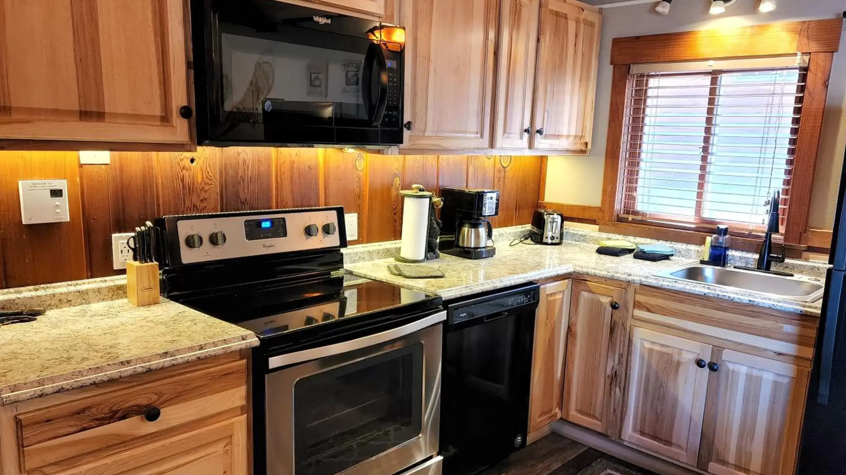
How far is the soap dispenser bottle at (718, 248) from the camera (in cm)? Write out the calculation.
Opposite edges: (722, 225), (716, 266)
Real size: about 19.8 cm
Apparent size = sqrt((722 - 716)^2 + (266 - 225)^2) = 41 px
Focal length: about 640 px
Distance from the camera = focal length * real size / apparent size = 640 * 19.8 / 41 = 309.1 cm
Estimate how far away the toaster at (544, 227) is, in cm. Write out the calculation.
Opposite edges: (546, 209), (547, 245)
Real size: about 20.0 cm
Apparent size = sqrt((547 - 546)^2 + (245 - 209)^2) = 36 px
Distance from the camera = focal length * real size / apparent size = 640 * 20.0 / 36 = 355.6 cm
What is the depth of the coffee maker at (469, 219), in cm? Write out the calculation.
Opposite edges: (469, 188), (469, 258)
Real size: about 33.9 cm
Apparent size = 258 - 188 = 70 px
Distance from the camera = focal length * real size / apparent size = 640 * 33.9 / 70 = 309.9 cm
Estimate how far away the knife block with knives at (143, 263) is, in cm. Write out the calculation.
Opposite edges: (140, 226), (145, 306)
Real size: about 25.1 cm
Apparent size = sqrt((145 - 140)^2 + (306 - 226)^2) = 80 px
Distance from the camera = focal length * real size / apparent size = 640 * 25.1 / 80 = 200.8 cm
